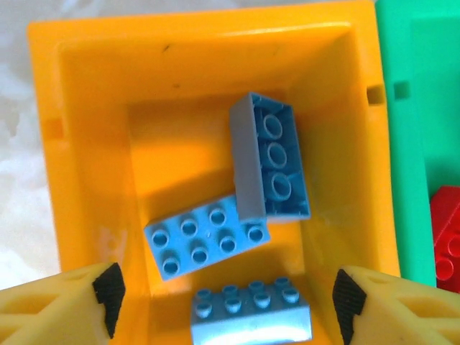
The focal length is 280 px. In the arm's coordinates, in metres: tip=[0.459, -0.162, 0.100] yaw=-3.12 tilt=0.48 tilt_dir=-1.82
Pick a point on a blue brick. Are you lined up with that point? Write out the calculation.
Blue brick: pixel (198, 237)
Spot straight below the gripper: (212, 238)
Error right in the image ≈ -0.007 m
Error up in the image ≈ 0.000 m
Image right, in the arm's axes = (cos(yaw), sin(yaw)) = (cos(-3.12), sin(-3.12)) = (-1.000, -0.022)
Image up, in the arm's axes = (-sin(yaw), cos(yaw)) = (0.022, -1.000)
Move = error right * image right + error up * image up = -0.007 * (-1.000, -0.022) + 0.000 * (0.022, -1.000) = (0.007, 0.000) m
Target = tip + move = (0.459, -0.162) + (0.007, 0.000) = (0.466, -0.162) m
Length of the move = sqrt(0.007^2 + 0.000^2) = 0.007 m
Lined up (within 0.02 m)? 0.007 < 0.02, so yes
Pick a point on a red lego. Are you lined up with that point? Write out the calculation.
Red lego: pixel (446, 200)
Spot straight below the gripper: (212, 238)
Error right in the image ≈ 0.143 m
Error up in the image ≈ 0.020 m
Image right, in the arm's axes = (cos(yaw), sin(yaw)) = (cos(-3.12), sin(-3.12)) = (-1.000, -0.022)
Image up, in the arm's axes = (-sin(yaw), cos(yaw)) = (0.022, -1.000)
Move = error right * image right + error up * image up = 0.143 * (-1.000, -0.022) + 0.020 * (0.022, -1.000) = (-0.143, -0.023) m
Target = tip + move = (0.459, -0.162) + (-0.143, -0.023) = (0.316, -0.185) m
Length of the move = sqrt((-0.143)^2 + (-0.023)^2) = 0.145 m
Lined up (within 0.02 m)? 0.145 >= 0.02, so no
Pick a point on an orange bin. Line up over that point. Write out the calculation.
Orange bin: pixel (138, 93)
Spot straight below the gripper: (212, 238)
Error right in the image ≈ -0.038 m
Error up in the image ≈ 0.076 m
Image right, in the arm's axes = (cos(yaw), sin(yaw)) = (cos(-3.12), sin(-3.12)) = (-1.000, -0.022)
Image up, in the arm's axes = (-sin(yaw), cos(yaw)) = (0.022, -1.000)
Move = error right * image right + error up * image up = -0.038 * (-1.000, -0.022) + 0.076 * (0.022, -1.000) = (0.040, -0.075) m
Target = tip + move = (0.459, -0.162) + (0.040, -0.075) = (0.499, -0.237) m
Length of the move = sqrt(0.040^2 + (-0.075)^2) = 0.085 m
Already lined up (within 0.02 m)? 0.085 >= 0.02, so no
